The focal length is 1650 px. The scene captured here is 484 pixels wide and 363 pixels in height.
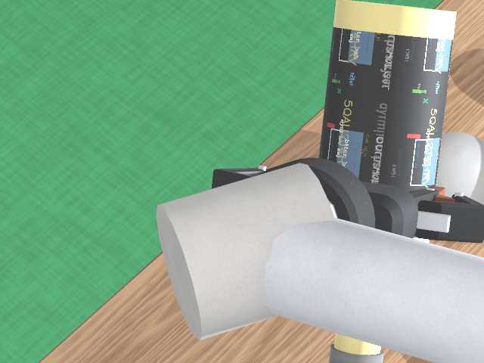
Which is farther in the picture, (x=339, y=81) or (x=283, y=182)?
(x=339, y=81)

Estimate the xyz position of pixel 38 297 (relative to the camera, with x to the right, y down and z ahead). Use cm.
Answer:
(-25.6, 14.6, 207.0)

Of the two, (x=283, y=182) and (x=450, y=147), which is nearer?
(x=283, y=182)

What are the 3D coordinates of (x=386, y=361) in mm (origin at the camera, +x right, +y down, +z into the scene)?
(100, 124, 1135)

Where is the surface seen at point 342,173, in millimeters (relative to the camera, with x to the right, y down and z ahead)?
(46, -4, 752)

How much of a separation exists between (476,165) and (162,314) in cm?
24.2

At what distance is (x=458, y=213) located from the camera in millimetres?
816

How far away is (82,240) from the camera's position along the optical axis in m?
2.117

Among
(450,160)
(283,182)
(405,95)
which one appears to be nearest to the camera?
(283,182)

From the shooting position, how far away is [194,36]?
2.304 meters

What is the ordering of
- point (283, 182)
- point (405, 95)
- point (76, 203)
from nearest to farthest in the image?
point (283, 182) < point (405, 95) < point (76, 203)

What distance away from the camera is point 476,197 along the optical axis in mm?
1150

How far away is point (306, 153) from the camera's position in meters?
1.230

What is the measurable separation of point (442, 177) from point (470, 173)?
19mm

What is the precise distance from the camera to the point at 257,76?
226.6 cm

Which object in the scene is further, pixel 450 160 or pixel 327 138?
pixel 450 160

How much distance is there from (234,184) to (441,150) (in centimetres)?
50.9

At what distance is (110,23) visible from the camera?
91.15 inches

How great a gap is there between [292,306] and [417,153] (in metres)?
0.257

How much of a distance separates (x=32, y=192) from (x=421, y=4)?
619 mm

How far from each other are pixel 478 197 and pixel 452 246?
5.2 centimetres

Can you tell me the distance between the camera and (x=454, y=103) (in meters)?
1.258

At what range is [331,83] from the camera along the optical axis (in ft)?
2.934
